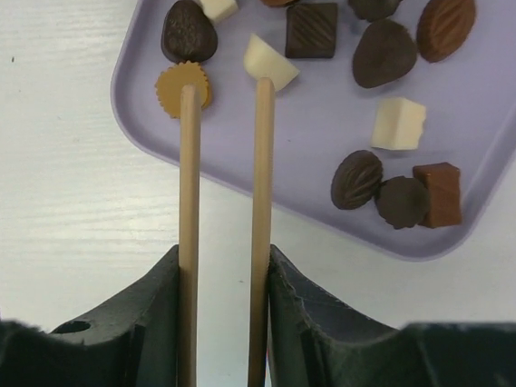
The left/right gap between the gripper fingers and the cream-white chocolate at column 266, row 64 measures 0.8 inches to the right.
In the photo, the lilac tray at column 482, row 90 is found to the right of the gripper.
